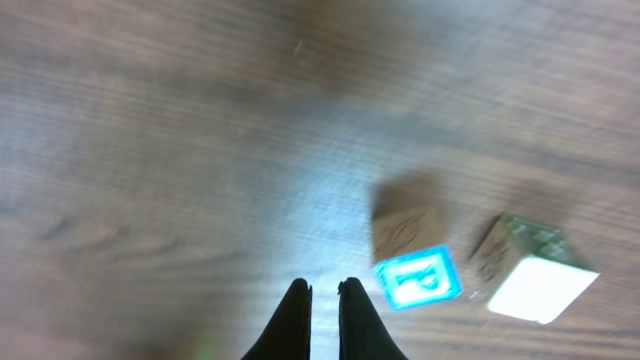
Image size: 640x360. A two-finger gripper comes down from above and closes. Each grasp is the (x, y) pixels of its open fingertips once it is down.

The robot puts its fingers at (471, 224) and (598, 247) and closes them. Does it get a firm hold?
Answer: Yes

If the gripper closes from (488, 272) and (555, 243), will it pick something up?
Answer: No

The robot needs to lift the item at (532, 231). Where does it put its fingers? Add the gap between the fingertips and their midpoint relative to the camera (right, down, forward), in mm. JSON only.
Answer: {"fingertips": [[456, 286], [596, 227]], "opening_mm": 66, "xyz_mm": [94, 37, 152]}

